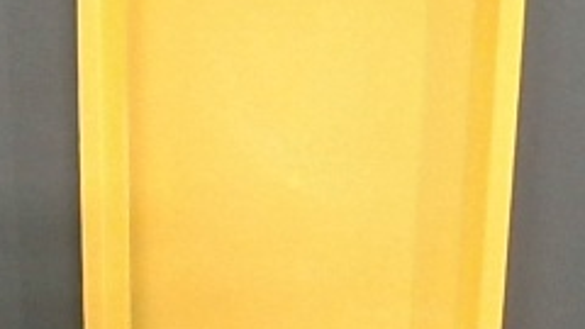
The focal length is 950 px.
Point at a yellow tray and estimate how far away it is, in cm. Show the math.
Pixel: (298, 84)
Opposite edges: (80, 173), (509, 185)
Apparent span = √((509 − 80)² + (185 − 173)²) = 429 px
True span ≈ 26.5 cm
Depth = focal length × true span ÷ apparent span = 950 × 26.5 ÷ 429 = 58.7 cm
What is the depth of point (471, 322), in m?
0.610
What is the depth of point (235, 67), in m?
0.596
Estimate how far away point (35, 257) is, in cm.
62.6
